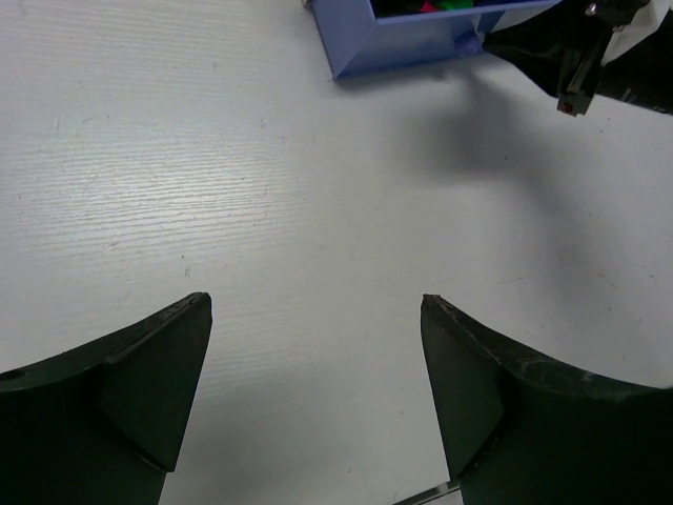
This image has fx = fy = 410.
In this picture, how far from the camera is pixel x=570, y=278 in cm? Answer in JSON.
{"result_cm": 41.8}
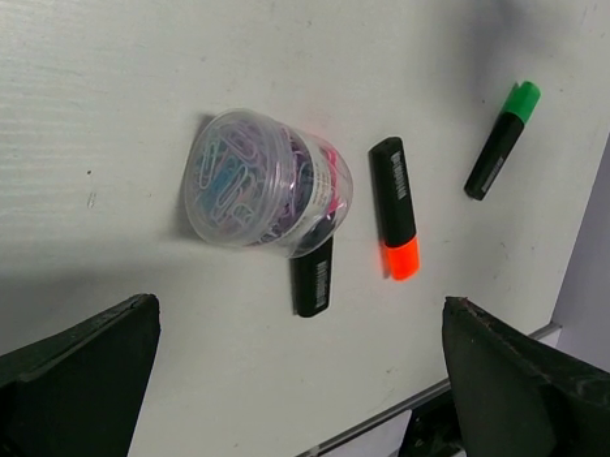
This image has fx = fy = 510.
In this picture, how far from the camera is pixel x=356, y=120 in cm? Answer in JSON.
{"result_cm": 31.0}
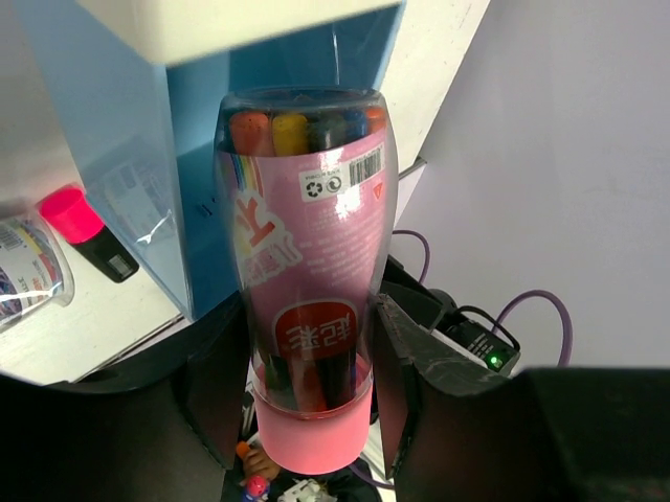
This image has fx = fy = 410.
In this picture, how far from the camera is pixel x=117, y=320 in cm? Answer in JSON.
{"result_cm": 38.0}
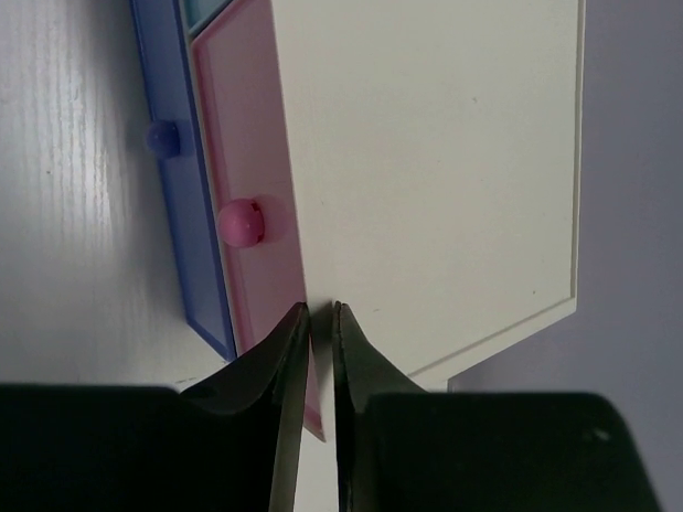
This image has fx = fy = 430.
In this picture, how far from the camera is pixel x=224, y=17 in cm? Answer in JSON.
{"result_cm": 14.6}
